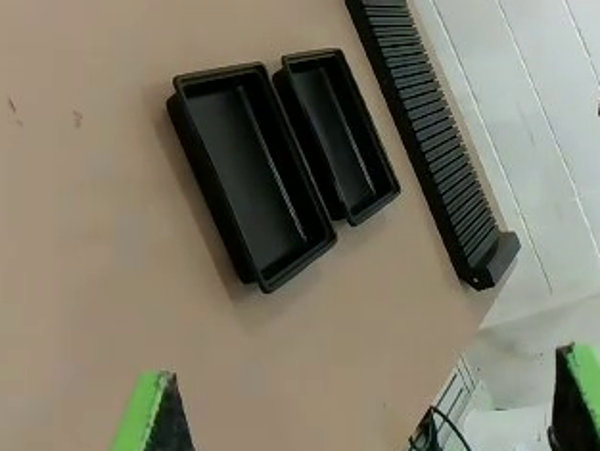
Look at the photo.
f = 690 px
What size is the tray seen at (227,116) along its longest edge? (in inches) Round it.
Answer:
7 in.
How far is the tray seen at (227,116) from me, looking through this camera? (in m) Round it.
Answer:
0.62 m.
